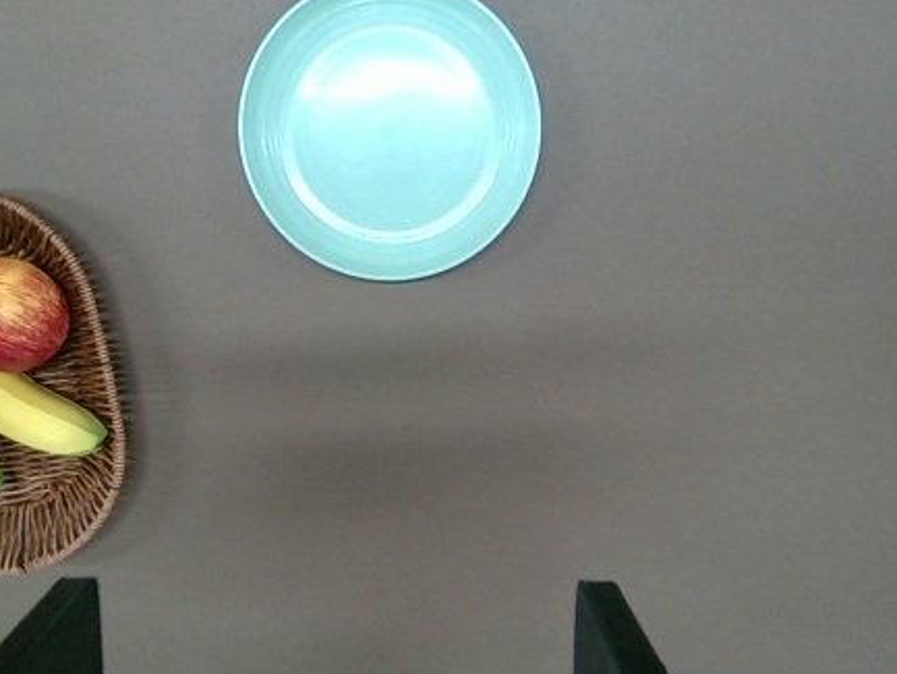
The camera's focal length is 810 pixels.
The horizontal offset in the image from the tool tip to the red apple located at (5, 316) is 232 millimetres to the left.
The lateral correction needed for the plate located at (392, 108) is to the right.
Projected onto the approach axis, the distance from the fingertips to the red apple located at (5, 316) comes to 337 millimetres.
